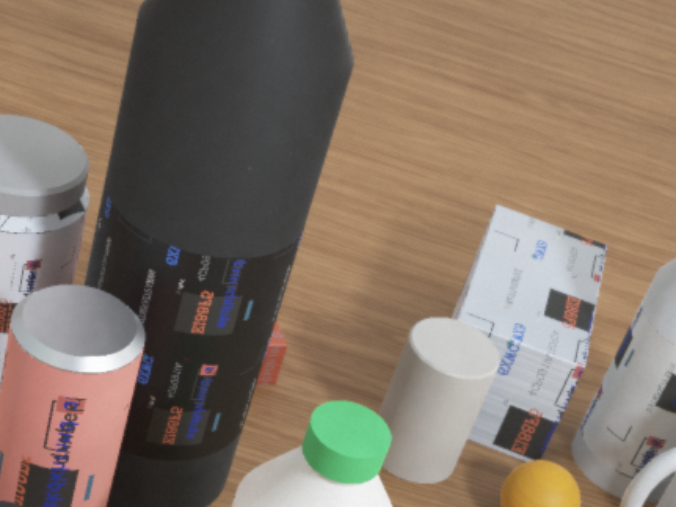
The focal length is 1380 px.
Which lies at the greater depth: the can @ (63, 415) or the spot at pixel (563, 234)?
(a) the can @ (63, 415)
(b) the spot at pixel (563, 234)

b

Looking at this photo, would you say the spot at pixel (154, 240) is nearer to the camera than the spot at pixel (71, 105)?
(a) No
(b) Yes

b

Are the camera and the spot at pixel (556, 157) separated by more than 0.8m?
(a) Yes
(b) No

a

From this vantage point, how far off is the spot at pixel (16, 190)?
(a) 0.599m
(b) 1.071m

a

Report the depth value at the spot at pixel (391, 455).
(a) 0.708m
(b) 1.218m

a

